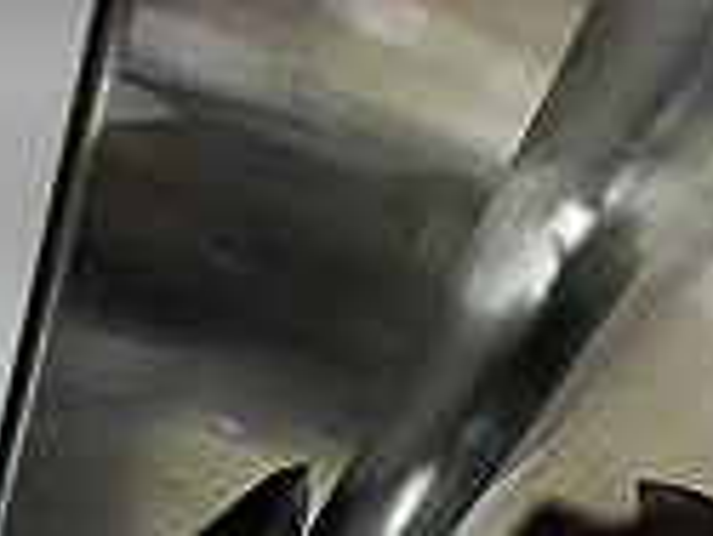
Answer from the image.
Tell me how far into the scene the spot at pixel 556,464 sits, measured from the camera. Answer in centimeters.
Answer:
85.3 cm
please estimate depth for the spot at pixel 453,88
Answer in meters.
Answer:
0.178 m
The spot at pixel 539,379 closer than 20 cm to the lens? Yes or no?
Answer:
yes
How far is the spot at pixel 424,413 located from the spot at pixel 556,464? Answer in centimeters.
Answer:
86.8 cm
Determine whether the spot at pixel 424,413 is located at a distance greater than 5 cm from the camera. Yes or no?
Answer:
yes
